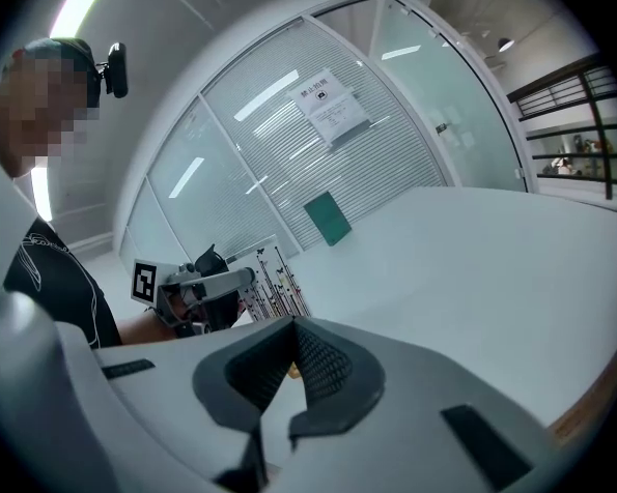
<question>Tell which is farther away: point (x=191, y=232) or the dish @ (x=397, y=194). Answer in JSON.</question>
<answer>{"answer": null}</answer>
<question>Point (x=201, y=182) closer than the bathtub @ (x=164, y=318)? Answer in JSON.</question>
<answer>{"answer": null}</answer>
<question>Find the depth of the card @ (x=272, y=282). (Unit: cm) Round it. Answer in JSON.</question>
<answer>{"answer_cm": 22}</answer>
